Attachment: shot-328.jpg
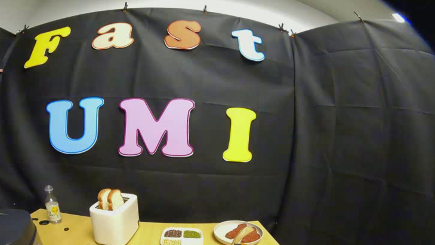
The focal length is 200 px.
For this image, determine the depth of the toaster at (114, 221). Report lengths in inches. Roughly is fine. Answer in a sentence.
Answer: The depth is 18 inches.
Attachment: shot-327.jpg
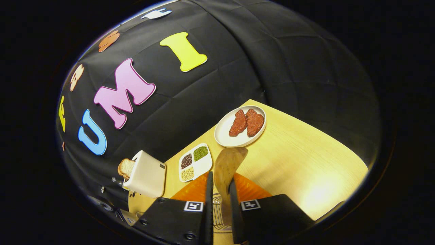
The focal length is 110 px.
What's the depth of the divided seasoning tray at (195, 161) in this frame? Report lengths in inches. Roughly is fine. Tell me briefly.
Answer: Somewhere near 15 inches.
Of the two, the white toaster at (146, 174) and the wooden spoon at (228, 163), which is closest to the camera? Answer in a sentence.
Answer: I'd say the wooden spoon.
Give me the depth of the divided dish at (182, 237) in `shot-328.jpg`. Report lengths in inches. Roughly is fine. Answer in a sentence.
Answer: The divided dish at (182, 237) in `shot-328.jpg` sits about 23 inches away.
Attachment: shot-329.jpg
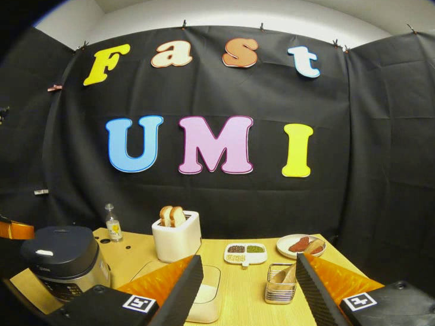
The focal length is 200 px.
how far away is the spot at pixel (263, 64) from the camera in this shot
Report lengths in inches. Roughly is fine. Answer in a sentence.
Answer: I'd say 38 inches.
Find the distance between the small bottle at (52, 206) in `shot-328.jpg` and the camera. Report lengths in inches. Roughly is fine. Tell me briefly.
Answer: Close to 20 inches.
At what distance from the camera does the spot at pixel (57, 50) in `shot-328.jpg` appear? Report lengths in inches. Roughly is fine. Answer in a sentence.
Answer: It's about 28 inches away.
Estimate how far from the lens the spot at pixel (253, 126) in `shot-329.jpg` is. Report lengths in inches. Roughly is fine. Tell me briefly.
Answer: Close to 37 inches.
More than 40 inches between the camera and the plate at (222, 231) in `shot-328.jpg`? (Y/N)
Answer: N
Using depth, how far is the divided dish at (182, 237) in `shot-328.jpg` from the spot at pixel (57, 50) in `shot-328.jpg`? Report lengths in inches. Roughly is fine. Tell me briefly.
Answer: Around 50 inches.
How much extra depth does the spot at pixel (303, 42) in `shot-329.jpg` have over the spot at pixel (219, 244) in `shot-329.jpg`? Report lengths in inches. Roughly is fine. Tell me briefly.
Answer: 10 inches, approximately.
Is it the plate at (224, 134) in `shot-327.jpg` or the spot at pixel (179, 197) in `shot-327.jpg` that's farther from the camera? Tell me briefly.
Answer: the plate at (224, 134) in `shot-327.jpg`
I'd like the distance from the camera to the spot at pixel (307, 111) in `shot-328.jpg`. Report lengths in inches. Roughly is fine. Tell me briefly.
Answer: Maybe 44 inches.
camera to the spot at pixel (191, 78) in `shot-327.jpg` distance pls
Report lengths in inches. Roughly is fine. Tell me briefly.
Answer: 21 inches, roughly.
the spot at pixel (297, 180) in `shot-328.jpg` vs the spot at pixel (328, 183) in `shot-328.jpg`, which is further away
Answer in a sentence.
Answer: The spot at pixel (297, 180) in `shot-328.jpg` is more distant.
